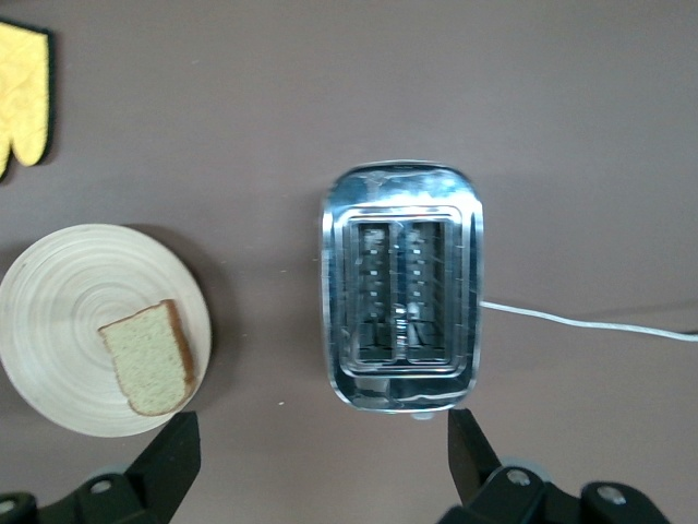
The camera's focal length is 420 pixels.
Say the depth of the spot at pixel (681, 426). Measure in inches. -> approx. 23.5 in
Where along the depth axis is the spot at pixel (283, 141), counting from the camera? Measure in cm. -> approx. 57.9 cm
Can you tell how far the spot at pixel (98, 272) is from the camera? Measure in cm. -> approx. 59.3 cm
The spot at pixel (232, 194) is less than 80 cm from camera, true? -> yes
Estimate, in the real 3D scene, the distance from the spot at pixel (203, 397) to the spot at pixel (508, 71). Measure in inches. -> approx. 24.8 in
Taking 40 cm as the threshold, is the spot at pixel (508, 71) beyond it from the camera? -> yes
